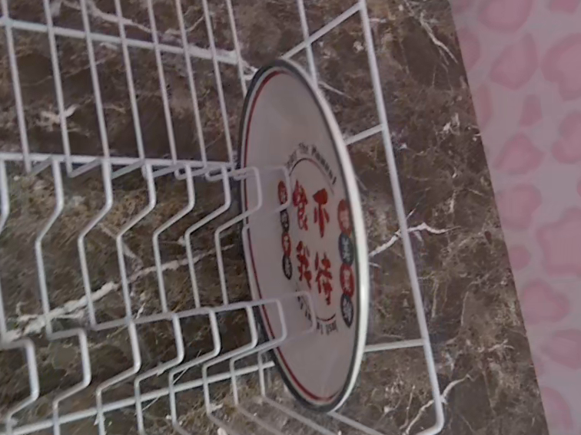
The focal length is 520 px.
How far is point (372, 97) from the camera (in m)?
0.551
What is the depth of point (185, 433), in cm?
36.5
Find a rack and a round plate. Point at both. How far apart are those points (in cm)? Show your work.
Rack: pixel (141, 381), depth ~ 35.5 cm
Round plate: pixel (305, 234), depth ~ 33.4 cm
Gap in the image plane ~ 14.4 cm
Depth gap = 35.5 - 33.4 = 2.1 cm
Straight-line distance = sqrt(gap in the image plane**2 + depth gap**2) = sqrt(14.4**2 + 2.1**2) = 14.6 cm
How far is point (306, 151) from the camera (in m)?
0.311
